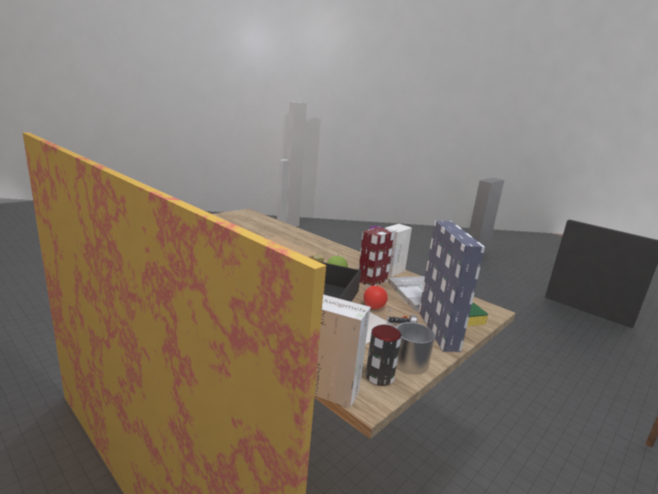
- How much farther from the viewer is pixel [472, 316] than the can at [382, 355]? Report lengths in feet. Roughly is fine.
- roughly 1 foot
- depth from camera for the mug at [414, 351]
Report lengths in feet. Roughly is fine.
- roughly 3 feet
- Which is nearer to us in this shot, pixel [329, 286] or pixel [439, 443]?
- pixel [329, 286]
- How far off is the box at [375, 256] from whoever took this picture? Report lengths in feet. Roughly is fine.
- roughly 4 feet
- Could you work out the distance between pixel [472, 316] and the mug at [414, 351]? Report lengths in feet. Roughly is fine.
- roughly 1 foot
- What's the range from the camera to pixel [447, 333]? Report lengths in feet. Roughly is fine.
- roughly 3 feet
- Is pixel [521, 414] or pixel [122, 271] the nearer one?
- pixel [122, 271]
